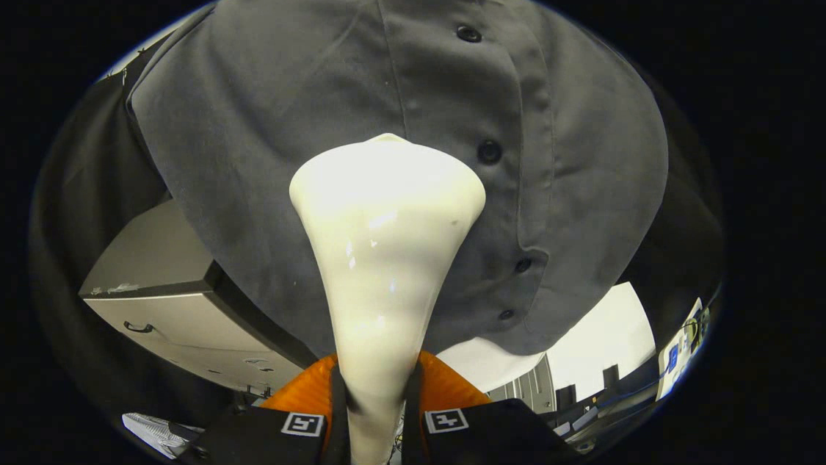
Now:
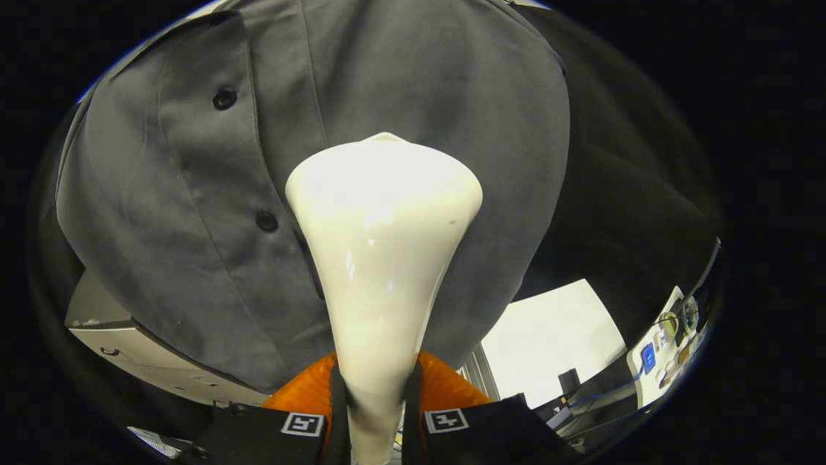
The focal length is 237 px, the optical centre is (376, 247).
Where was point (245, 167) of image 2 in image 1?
[493, 87]
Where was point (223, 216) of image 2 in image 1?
[451, 127]
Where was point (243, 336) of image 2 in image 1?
hidden
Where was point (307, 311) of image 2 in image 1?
[493, 258]
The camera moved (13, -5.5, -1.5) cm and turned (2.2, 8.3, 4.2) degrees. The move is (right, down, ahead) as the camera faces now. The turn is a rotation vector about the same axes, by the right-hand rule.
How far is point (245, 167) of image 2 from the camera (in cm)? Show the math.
In image 1: (493, 87)
Lens distortion: too large to triangulate
Estimated depth ≈ 12.4 cm
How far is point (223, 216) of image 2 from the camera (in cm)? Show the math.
In image 1: (451, 127)
Lens distortion: too large to triangulate
Estimated depth ≈ 14.2 cm
